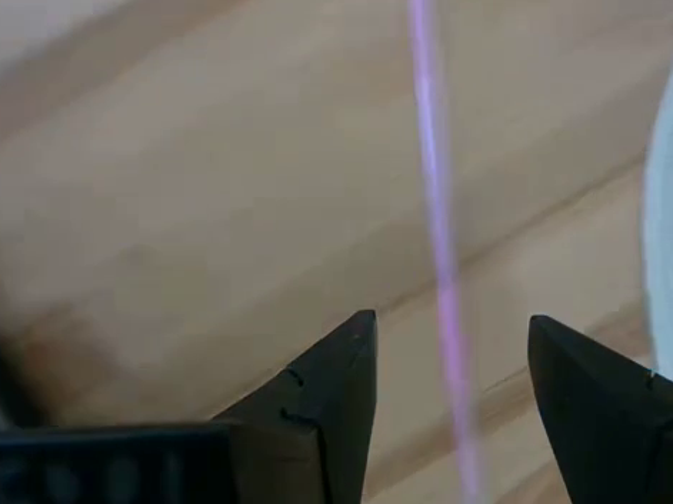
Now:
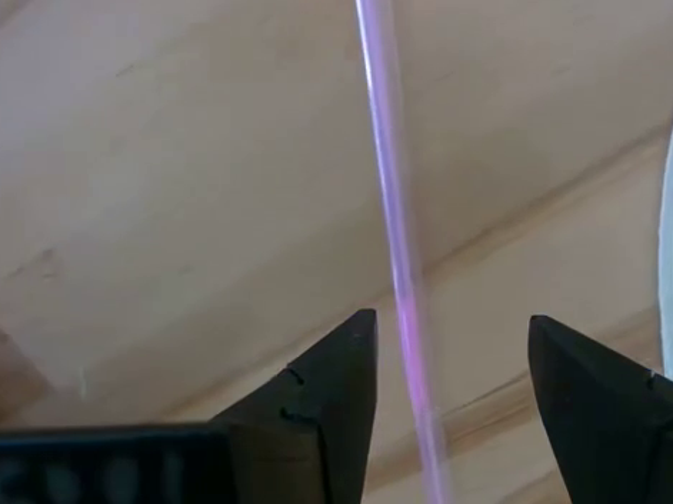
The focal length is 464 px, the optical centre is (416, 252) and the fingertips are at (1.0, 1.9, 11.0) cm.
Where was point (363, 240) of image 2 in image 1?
[409, 239]
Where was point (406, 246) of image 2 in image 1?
[446, 241]
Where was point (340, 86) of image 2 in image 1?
[399, 115]
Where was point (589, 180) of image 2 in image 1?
[586, 196]
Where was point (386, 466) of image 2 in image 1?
[430, 443]
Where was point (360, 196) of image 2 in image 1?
[407, 204]
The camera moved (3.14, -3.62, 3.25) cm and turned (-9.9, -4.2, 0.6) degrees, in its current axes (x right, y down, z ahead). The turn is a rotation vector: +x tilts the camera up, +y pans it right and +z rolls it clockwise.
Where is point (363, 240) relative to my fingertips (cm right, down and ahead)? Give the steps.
Match in image 1: (409, 239)
Lens distortion: small
Without the rotation = (409, 239) rotated by (9.9, 4.2, -0.6) degrees = (443, 157)
Shift in y = 157 - 240 = -83 px
Pixels from centre = 157 - 252 = -95 px
Depth = (focal length * move down - pixels from centre * move ahead) / shift = (464 * (-3.62) - (-95) * 3.25) / (-83) = (-1679.68 - (-308.75)) / (-83) = -1370.93 / (-83) = 16.5 cm
Right of the camera = (x - centre x) * depth / focal length = (363 - 416) * 16.5 / 464 = -1.9 cm
Down from the camera = (y - centre y) * depth / focal length = (240 - 252) * 16.5 / 464 = -0.4 cm
Offset = (right, down, depth) - fingertips = (-1.9, -0.4, 16.5) - (1.0, 1.9, 11.0) = (-2.9, -2.3, 5.5) cm
Between the fingers? no
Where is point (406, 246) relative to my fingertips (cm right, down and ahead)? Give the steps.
Match in image 1: (446, 241)
Lens distortion: small
Without the rotation = (446, 241) rotated by (9.9, 4.2, -0.6) degrees = (481, 159)
Shift in y = 159 - 246 = -87 px
Pixels from centre = 159 - 252 = -93 px
Depth = (focal length * move down - pixels from centre * move ahead) / shift = (464 * (-3.62) - (-93) * 3.25) / (-87) = (-1679.68 - (-302.25)) / (-87) = -1377.43 / (-87) = 15.8 cm
Right of the camera = (x - centre x) * depth / focal length = (406 - 416) * 15.8 / 464 = -0.3 cm
Down from the camera = (y - centre y) * depth / focal length = (246 - 252) * 15.8 / 464 = -0.2 cm
Offset = (right, down, depth) - fingertips = (-0.3, -0.2, 15.8) - (1.0, 1.9, 11.0) = (-1.3, -2.1, 4.8) cm
Between the fingers? no
